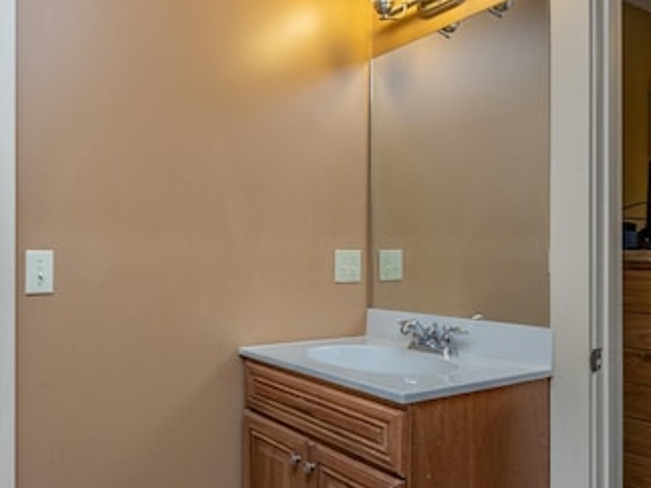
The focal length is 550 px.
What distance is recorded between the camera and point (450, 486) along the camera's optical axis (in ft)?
4.17

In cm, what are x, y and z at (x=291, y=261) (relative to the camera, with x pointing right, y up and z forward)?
(-13, -6, 187)

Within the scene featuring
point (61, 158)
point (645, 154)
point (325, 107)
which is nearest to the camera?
point (61, 158)

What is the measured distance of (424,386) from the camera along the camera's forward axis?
1.27 meters

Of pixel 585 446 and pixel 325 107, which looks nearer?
pixel 585 446

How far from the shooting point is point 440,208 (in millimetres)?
1940

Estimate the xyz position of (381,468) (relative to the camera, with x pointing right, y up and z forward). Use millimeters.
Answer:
(118, -507, 1255)

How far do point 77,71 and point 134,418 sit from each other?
38.4 inches

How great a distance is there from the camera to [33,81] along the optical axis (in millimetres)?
1356

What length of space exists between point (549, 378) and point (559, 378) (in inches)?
0.9

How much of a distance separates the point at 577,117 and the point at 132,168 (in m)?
1.14

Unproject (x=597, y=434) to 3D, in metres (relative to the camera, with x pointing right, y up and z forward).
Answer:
(0.64, -0.47, 1.48)

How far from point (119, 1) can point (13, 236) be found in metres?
0.73

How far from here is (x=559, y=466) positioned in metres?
1.49

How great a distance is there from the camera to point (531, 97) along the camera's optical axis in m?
1.70

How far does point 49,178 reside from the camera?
1365 mm

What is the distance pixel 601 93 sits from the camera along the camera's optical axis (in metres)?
1.55

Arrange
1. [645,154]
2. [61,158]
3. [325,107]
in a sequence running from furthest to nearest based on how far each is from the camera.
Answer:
1. [645,154]
2. [325,107]
3. [61,158]

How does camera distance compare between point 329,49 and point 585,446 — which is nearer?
point 585,446

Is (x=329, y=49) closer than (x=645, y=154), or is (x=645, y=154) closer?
(x=329, y=49)

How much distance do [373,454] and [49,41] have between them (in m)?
1.32

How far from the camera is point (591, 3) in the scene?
5.09ft

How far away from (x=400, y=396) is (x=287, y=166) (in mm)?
931
